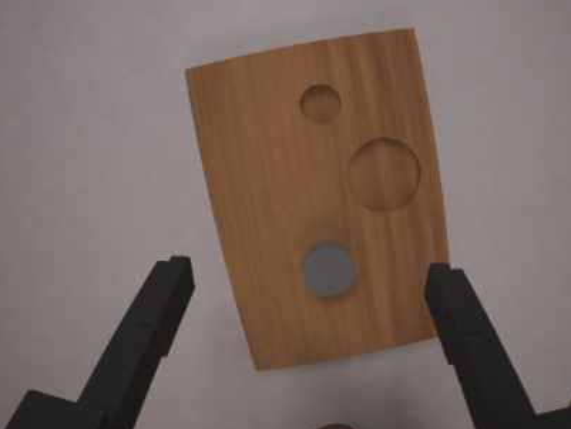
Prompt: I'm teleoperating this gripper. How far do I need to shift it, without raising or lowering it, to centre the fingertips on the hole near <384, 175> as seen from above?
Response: 4.0 centimetres

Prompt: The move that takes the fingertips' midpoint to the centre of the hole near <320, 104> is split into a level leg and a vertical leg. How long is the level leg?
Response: 5.5 centimetres

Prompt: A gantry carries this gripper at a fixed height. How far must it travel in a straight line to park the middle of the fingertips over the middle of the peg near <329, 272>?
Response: 1.3 centimetres

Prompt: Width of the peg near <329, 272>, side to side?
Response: 2.1 centimetres

